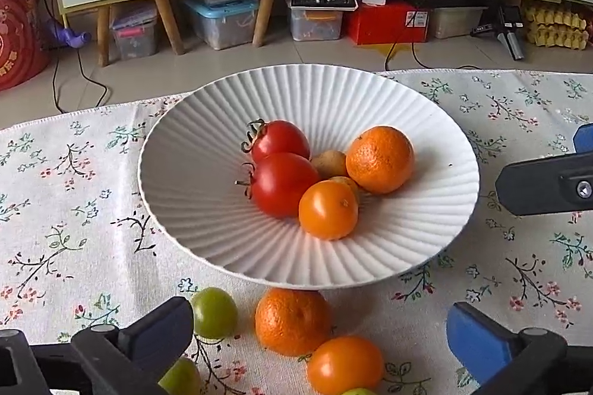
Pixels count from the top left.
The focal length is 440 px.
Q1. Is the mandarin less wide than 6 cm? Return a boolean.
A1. True

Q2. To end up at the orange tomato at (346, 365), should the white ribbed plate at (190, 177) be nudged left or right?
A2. Right.

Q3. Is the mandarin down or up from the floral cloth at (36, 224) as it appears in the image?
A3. Down.

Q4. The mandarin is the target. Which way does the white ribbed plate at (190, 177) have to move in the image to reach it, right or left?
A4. Right.

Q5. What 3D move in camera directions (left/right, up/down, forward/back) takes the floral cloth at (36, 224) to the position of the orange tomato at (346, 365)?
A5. Right 21.0 cm, then down 5.7 cm, then back 7.8 cm.

